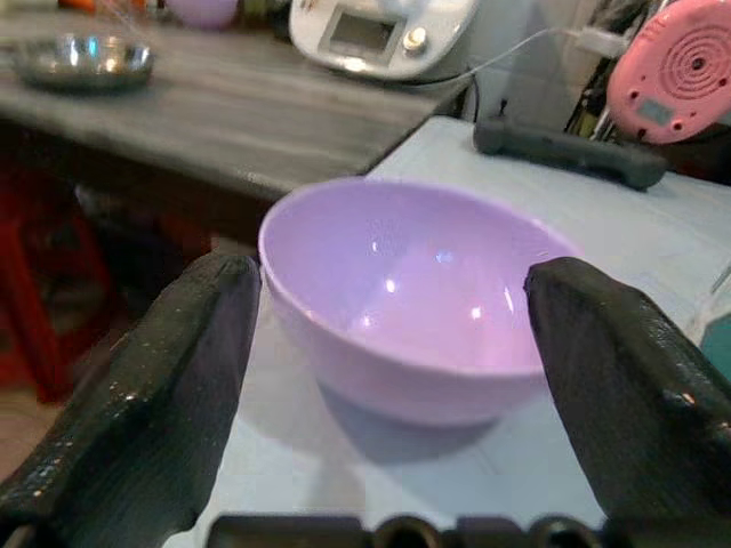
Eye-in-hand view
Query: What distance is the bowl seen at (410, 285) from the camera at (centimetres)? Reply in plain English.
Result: That's 25.1 cm.
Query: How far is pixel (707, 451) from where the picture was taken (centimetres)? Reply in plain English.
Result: Pixel (707, 451) sits about 5.5 cm away.
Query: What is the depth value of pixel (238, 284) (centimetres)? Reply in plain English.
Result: That's 8.3 cm.
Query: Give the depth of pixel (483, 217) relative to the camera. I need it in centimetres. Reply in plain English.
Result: I'd say 25.2 cm.
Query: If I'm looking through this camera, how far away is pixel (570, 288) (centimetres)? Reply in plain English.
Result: It's roughly 8.4 cm from the lens.
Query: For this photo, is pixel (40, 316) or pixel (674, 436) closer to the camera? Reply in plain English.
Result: pixel (674, 436)
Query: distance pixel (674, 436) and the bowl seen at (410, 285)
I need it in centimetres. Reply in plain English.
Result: It comes to 19.3 cm.
